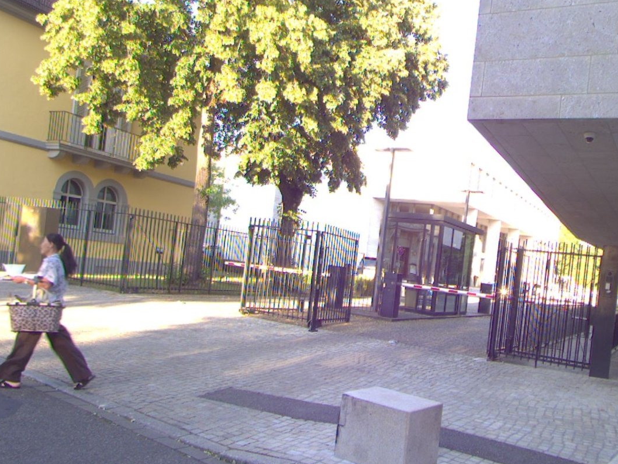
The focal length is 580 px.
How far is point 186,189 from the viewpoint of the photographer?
26.0 metres

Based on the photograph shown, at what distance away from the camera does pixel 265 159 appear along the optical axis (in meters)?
20.1

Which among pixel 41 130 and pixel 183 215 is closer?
pixel 41 130

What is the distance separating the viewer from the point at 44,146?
20496 millimetres

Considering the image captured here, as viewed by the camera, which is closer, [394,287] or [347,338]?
[347,338]

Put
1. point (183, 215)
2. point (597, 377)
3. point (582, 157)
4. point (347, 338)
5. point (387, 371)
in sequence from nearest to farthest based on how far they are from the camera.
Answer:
point (582, 157), point (387, 371), point (597, 377), point (347, 338), point (183, 215)

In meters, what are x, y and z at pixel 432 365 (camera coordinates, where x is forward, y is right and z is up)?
(8.83, 1.96, -2.04)

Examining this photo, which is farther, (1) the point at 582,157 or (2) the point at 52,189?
(2) the point at 52,189

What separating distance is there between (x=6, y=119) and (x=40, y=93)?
1.44 metres

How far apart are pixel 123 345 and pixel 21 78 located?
14.1 m

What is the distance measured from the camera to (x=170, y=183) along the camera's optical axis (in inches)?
994

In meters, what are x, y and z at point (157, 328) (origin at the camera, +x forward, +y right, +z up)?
(10.72, -2.66, -1.68)

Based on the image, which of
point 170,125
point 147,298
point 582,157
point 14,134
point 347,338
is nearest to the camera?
point 582,157

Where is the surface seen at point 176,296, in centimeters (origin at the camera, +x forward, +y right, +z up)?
(1661, -359, -176)

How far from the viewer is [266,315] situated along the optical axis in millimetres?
13653

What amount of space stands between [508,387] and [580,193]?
13.1 ft

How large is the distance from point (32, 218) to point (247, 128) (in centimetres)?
865

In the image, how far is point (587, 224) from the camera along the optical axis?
13471 mm

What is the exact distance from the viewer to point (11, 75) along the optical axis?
1966cm

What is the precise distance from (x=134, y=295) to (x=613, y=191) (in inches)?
459

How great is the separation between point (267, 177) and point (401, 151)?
6.87 m

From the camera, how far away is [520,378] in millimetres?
8259

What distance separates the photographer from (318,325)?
12.4 metres
